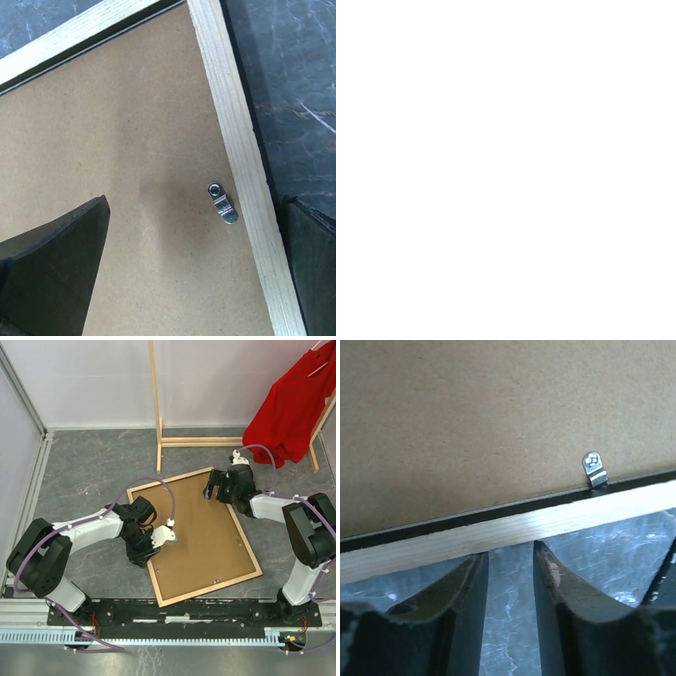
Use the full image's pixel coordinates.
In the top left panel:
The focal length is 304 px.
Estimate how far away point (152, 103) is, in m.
0.17
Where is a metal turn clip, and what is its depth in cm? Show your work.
Location: (222, 203)
Endpoints: (210, 183), (233, 223)
Apparent size = √((233 − 210)² + (223 − 183)²) = 46 px
Physical size ≈ 2.4 cm
Distance from the camera = focal length × physical size / apparent size = 304 × 2.4 / 46 = 15.9 cm
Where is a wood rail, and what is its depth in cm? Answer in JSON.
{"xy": [237, 154], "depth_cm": 14.7}
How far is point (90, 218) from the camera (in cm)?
12.3
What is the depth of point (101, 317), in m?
0.20
